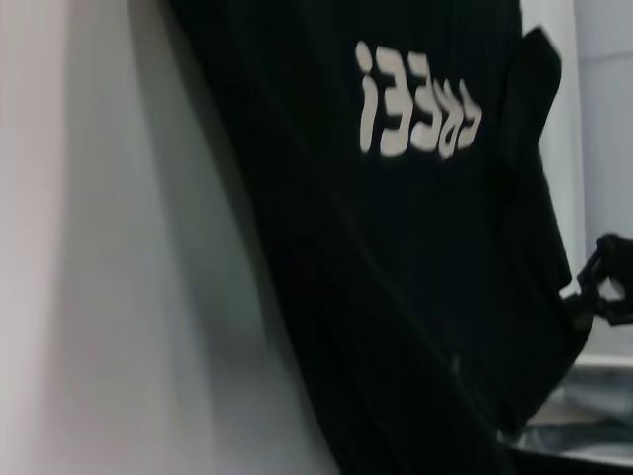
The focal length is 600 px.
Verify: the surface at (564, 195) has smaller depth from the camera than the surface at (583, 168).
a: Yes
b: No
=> a: Yes
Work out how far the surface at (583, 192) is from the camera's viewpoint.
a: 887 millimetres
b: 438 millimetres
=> a: 887 millimetres
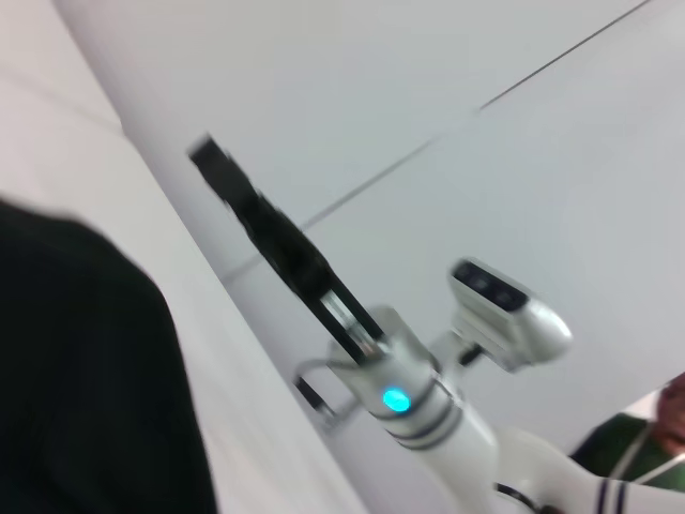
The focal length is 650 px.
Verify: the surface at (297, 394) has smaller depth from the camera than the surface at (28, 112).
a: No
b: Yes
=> a: No
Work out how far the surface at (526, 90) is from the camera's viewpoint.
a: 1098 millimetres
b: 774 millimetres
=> b: 774 millimetres
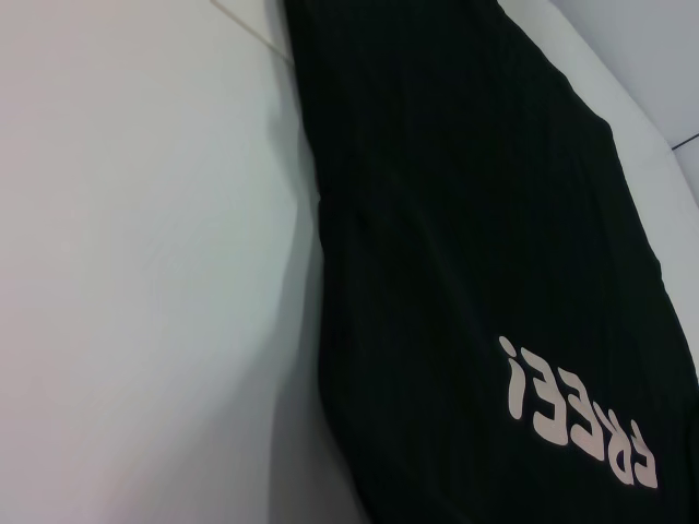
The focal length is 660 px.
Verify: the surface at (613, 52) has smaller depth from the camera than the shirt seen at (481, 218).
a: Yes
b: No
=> b: No
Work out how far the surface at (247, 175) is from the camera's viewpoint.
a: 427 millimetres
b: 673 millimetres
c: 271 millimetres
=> c: 271 millimetres
